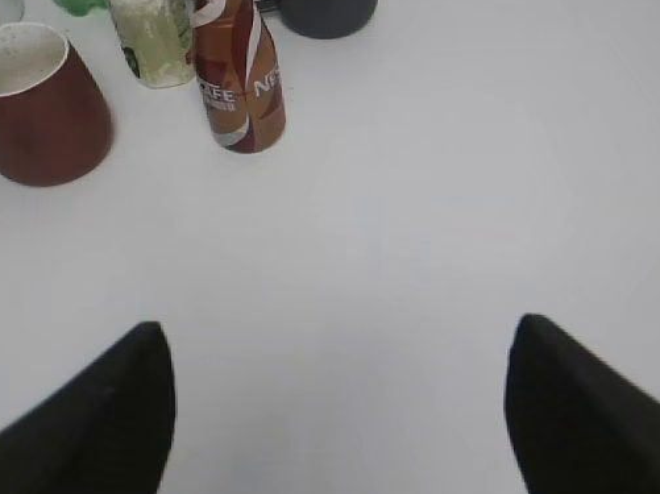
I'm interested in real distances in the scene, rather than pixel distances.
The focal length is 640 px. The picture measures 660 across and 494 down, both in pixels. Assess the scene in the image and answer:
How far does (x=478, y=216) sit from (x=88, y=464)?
0.37 metres

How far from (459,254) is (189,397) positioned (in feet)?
0.60

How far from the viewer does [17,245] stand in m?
0.43

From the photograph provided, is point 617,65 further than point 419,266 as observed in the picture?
Yes

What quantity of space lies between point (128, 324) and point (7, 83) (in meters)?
0.21

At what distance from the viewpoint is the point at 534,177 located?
1.442 feet

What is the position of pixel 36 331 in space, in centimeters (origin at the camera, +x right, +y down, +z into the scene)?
(-17.3, 5.0, 39.1)

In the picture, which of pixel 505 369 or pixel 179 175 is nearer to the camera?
pixel 505 369

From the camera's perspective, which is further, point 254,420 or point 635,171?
point 635,171

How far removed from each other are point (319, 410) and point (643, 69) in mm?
368

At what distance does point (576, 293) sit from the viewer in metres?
0.39

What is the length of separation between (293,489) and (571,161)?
0.28 metres

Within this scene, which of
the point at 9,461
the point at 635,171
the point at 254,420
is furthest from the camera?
the point at 635,171

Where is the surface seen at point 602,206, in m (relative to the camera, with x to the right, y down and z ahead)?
(0.180, -0.027, 0.422)

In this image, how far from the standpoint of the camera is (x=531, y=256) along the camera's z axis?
403mm

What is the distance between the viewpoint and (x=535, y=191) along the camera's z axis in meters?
0.43

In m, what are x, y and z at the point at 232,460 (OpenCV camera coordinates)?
(-0.050, 0.111, 0.340)

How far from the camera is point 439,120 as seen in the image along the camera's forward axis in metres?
0.48

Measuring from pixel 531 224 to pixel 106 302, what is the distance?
0.27 m

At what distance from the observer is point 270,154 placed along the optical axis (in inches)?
18.33

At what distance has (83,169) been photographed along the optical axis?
45.8cm

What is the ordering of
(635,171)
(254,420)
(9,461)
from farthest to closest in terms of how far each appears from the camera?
1. (635,171)
2. (254,420)
3. (9,461)

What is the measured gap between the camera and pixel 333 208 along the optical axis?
433 mm
